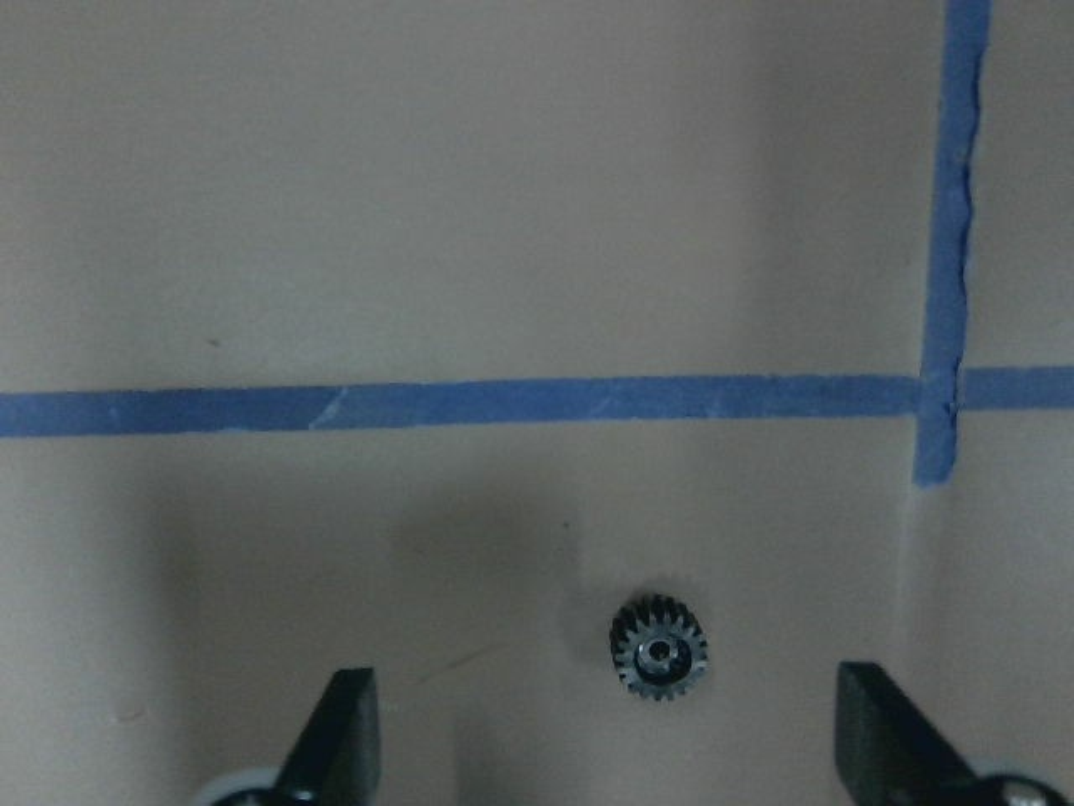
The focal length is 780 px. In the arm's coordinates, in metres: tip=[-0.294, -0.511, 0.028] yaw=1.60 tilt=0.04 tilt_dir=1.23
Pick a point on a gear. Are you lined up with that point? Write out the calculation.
Gear: at (658, 638)
Where the gripper would land: (590, 634)
Gap right in the image ≈ 0.015 m
Gap up in the image ≈ 0.002 m
Image right, in the arm's axes = (cos(yaw), sin(yaw)) = (cos(1.60), sin(1.60)) = (-0.029, 1.000)
Image up, in the arm's axes = (-sin(yaw), cos(yaw)) = (-1.000, -0.029)
Move = gap right × image right + gap up × image up = 0.015 × (-0.029, 1.000) + 0.002 × (-1.000, -0.029) = (-0.002, 0.015) m
New position = tip + move = (-0.294, -0.511) + (-0.002, 0.015) = (-0.296, -0.496) m
Distance to move = √((-0.002)² + 0.015²) = 0.015 m
Lined up (within 0.02 m)? 0.015 < 0.02, so yes
